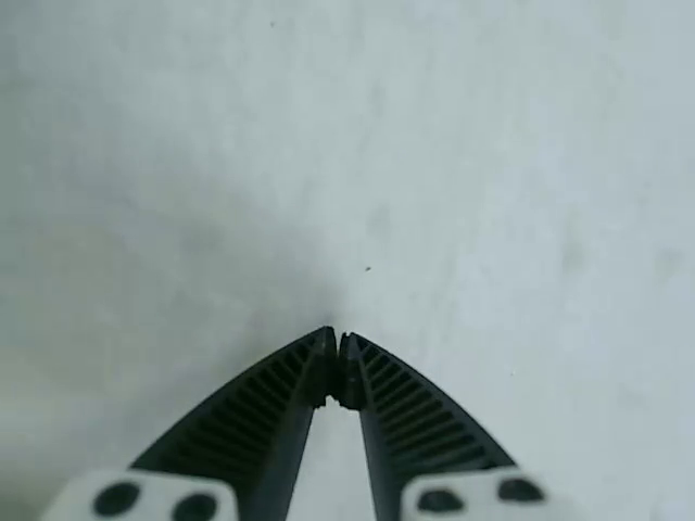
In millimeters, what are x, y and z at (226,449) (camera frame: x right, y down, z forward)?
(-24, 34, 88)

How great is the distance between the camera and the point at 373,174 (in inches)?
5.79

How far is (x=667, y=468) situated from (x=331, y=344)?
0.16 m

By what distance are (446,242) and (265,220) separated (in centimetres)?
5.8

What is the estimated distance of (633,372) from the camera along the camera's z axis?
7.28 inches

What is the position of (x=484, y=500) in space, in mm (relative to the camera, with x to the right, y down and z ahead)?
(20, 37, 76)

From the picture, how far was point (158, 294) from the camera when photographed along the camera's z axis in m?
0.13

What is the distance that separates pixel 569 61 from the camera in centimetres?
16.1

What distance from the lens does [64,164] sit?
0.12 m

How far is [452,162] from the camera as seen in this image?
0.509 feet

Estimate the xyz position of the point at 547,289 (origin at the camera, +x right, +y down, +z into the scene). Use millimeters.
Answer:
(66, 10, 171)

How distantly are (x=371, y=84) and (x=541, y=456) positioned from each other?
14.2cm

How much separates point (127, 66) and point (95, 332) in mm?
69

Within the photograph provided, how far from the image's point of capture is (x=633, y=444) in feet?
0.62

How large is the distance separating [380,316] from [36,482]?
0.10 meters

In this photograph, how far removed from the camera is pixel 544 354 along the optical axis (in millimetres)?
173

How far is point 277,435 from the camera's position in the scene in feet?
0.30

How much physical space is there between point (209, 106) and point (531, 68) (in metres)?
0.10
